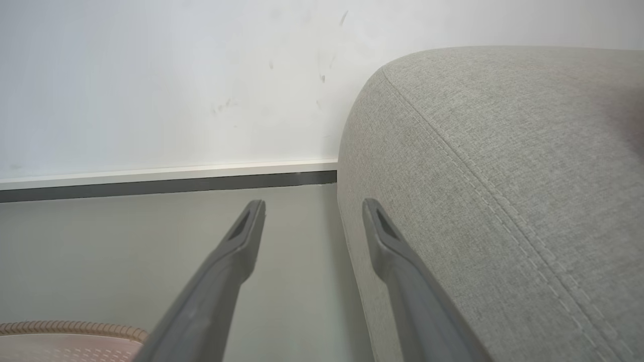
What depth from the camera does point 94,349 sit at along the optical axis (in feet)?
0.816

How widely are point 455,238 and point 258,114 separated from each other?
16.36 inches

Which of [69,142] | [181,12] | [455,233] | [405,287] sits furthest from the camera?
[69,142]

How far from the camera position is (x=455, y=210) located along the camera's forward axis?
0.145 m

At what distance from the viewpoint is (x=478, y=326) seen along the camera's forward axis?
0.115 m

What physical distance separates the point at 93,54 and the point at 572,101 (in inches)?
23.41

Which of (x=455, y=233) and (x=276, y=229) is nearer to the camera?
(x=455, y=233)

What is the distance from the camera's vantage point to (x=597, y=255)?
0.095 m

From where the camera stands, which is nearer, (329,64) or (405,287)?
(405,287)

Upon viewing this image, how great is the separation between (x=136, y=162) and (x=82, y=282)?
246 mm

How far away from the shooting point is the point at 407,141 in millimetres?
199

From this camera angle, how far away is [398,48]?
401 mm

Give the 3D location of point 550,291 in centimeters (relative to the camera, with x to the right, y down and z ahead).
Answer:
(9.5, 4.0, 9.8)

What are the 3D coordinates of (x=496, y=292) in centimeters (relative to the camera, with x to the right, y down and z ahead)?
(8.2, 4.5, 11.3)

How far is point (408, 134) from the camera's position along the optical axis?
0.201m

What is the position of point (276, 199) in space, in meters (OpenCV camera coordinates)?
(-0.105, 0.005, 0.552)

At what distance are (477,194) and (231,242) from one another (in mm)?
131

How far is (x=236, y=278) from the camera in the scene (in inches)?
3.13

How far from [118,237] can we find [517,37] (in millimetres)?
821

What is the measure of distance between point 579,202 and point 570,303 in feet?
0.160

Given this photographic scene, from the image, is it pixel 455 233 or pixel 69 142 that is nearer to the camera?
pixel 455 233

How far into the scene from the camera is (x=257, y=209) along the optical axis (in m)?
0.100

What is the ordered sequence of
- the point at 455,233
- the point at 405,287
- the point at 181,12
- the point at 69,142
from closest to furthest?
the point at 405,287 < the point at 455,233 < the point at 181,12 < the point at 69,142
